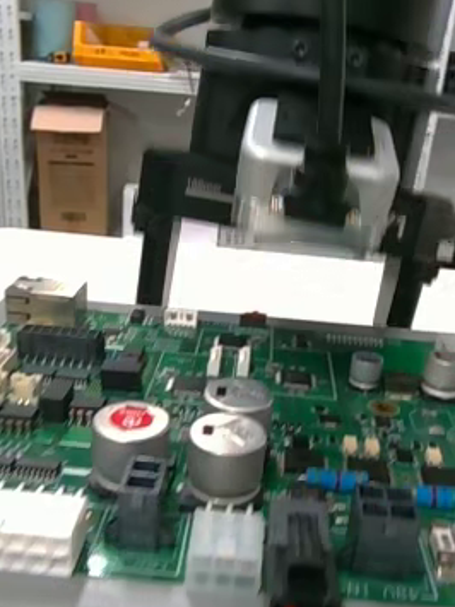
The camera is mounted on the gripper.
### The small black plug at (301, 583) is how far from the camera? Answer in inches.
5 in

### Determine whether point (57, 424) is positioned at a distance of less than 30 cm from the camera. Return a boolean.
True

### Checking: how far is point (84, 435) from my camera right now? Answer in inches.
7 in

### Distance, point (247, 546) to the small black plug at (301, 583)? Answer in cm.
2 cm

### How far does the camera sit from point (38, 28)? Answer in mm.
2394 mm

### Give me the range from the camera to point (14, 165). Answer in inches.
94 in

